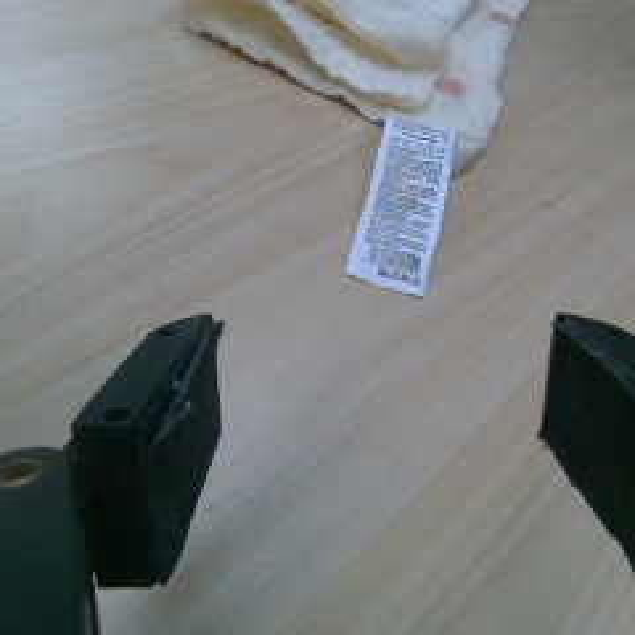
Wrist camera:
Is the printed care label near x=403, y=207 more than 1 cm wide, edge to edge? yes
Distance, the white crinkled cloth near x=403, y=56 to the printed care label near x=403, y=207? roughly 9 cm
